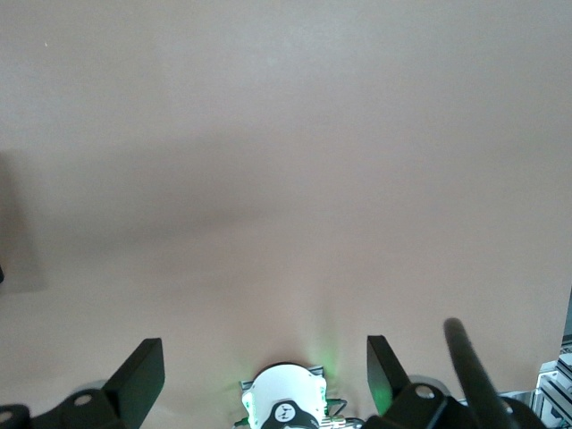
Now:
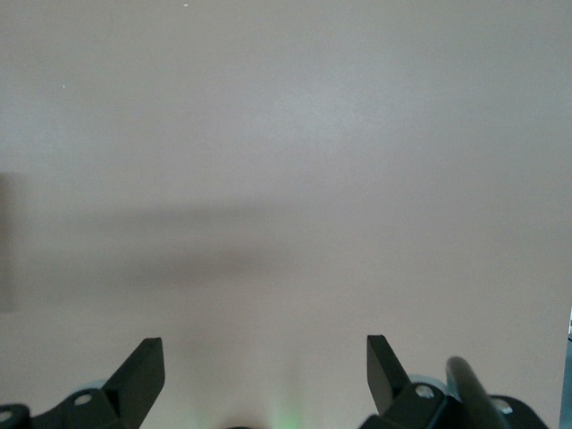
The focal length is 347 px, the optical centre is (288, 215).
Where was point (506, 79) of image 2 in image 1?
out of view
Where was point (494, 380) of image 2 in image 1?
[510, 292]
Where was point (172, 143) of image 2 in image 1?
[177, 97]
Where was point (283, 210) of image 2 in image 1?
[303, 155]
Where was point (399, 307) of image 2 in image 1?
[422, 237]
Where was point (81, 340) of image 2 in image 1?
[119, 305]
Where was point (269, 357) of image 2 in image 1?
[301, 298]
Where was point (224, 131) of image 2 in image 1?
[232, 77]
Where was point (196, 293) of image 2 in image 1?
[224, 248]
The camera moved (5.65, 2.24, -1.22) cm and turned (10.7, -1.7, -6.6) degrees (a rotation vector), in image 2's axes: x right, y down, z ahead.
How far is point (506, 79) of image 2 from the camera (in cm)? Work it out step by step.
In image 1: out of view, so can't triangulate
Depth ≈ 59.2 cm
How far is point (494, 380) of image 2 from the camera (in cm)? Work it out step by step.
In image 1: (510, 292)
Lens distortion: small
Corrected for the turn = (510, 292) rotated by (-10.7, 1.7, 6.6) degrees = (526, 395)
Parallax in x = 526 - 494 = 32 px
Pixels from centre = 526 - 288 = 238 px
Depth = (focal length · move right - pixels from centre · move ahead) / parallax = (347 · 5.65 - 238 · (-1.22)) / 32 = (1960.55 - (-290.36)) / 32 = 2250.91 / 32 = 70.3 cm
